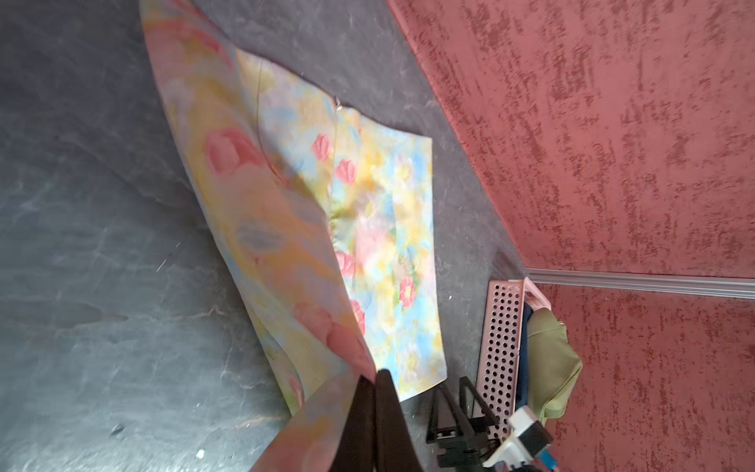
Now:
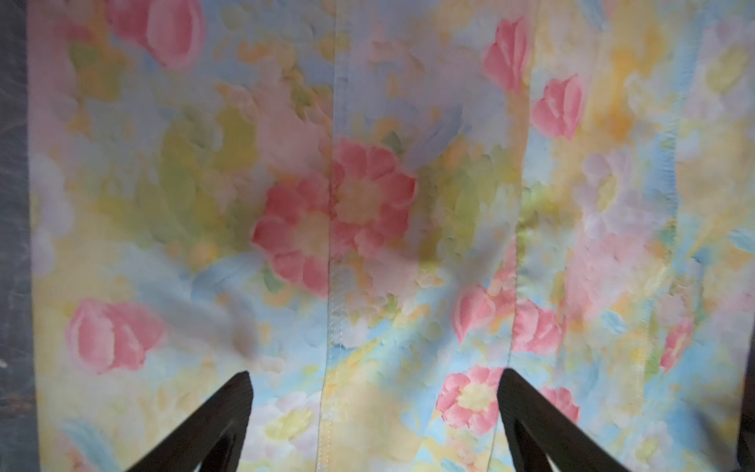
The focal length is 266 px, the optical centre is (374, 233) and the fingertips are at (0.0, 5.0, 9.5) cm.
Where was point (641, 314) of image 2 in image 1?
[388, 271]
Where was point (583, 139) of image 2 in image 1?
[356, 186]
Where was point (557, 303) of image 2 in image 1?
[352, 253]
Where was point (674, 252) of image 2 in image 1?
[396, 241]
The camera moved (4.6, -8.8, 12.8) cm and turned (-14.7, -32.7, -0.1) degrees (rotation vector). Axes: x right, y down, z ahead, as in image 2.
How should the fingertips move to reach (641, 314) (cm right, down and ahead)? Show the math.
In image 1: (388, 271)
Lens distortion: small
Corrected for the turn = (388, 271) rotated by (14.7, 32.7, 0.1) degrees = (566, 201)
Disparity in y = 201 - 314 = -113 px
Pixels from centre = 201 - 233 = -32 px
Depth = (focal length · move down - pixels from centre · move ahead) / disparity = (266 · (-8.8) - (-32) · 12.8) / (-113) = (-2340.8 - (-409.6)) / (-113) = -1931.2 / (-113) = 17.1 cm
Right of the camera ≈ 17.2 cm
Down from the camera ≈ 4.9 cm
From the fingertips = (right, down, depth) - fingertips = (17.2, 4.9, 17.1) - (0.0, 5.0, 9.5) = (17.2, -0.1, 7.6) cm
Between the fingers? no
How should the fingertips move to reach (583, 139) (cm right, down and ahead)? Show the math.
In image 1: (356, 186)
Lens distortion: small
Corrected for the turn = (356, 186) rotated by (14.7, 32.7, 0.1) degrees = (528, 96)
Disparity in x = 528 - 583 = -55 px
Pixels from centre = 528 - 374 = 154 px
Depth = (focal length · move right - pixels from centre · move ahead) / disparity = (266 · 4.6 - 154 · 12.8) / (-55) = (1223.6 - 1971.2) / (-55) = -747.6 / (-55) = 13.6 cm
Right of the camera ≈ 10.7 cm
Down from the camera ≈ -4.5 cm
From the fingertips = (right, down, depth) - fingertips = (10.7, -4.5, 13.6) - (0.0, 5.0, 9.5) = (10.7, -9.5, 4.1) cm
Between the fingers? no
